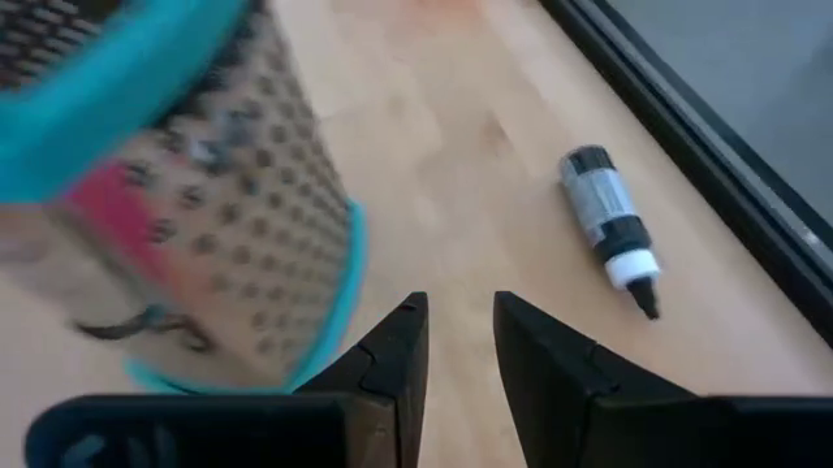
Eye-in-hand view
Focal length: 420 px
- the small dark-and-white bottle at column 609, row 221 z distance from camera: 26 cm
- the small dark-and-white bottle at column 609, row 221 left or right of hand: Right
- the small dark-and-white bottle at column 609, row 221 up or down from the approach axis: Down
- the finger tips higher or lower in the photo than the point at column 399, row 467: Higher
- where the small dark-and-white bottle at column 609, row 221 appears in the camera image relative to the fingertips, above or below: Above
